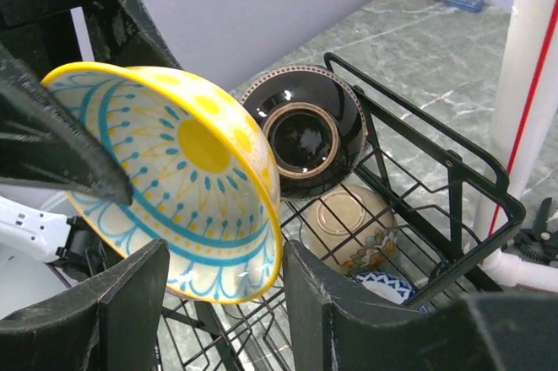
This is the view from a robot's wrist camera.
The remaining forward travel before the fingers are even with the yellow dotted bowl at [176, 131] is 50 millimeters.
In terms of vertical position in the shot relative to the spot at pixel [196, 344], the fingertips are further up.
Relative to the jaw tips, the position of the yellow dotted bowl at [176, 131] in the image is higher.
